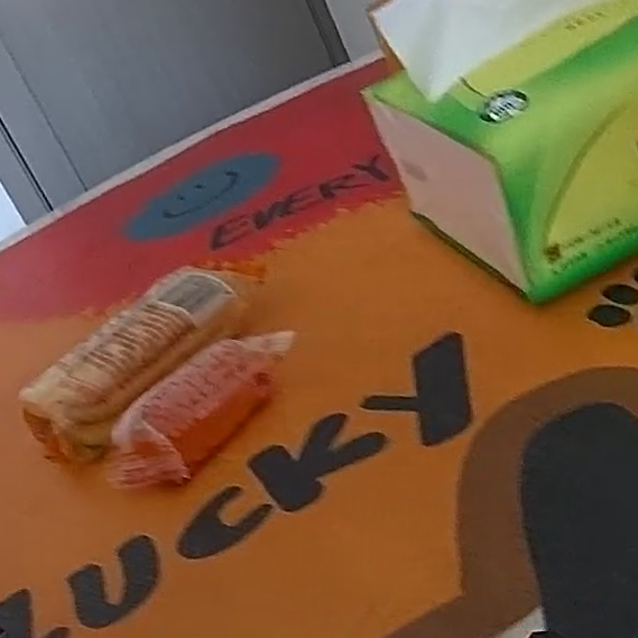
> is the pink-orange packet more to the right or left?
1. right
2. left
2
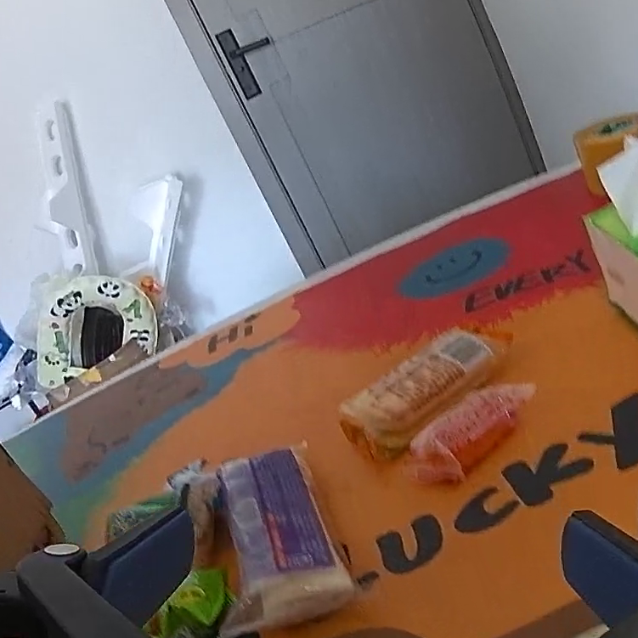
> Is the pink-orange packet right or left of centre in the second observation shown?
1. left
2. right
2
